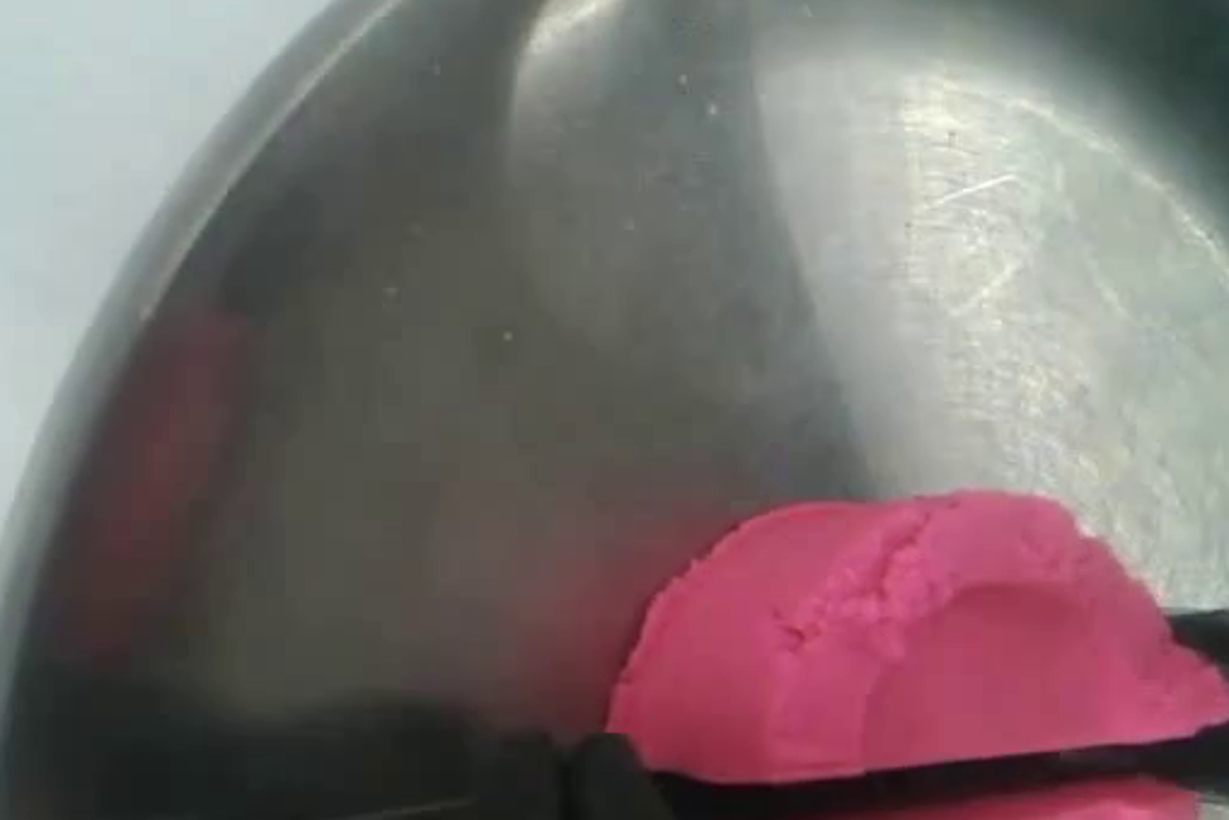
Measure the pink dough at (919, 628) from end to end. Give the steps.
Real size ≈ 6.2 cm
Endpoints: (630, 661), (1154, 602)
Apparent size = √((1154 − 630)² + (661 − 602)²) = 527 px
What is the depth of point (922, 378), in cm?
17.3
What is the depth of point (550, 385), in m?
0.146
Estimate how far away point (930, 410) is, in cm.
17.3
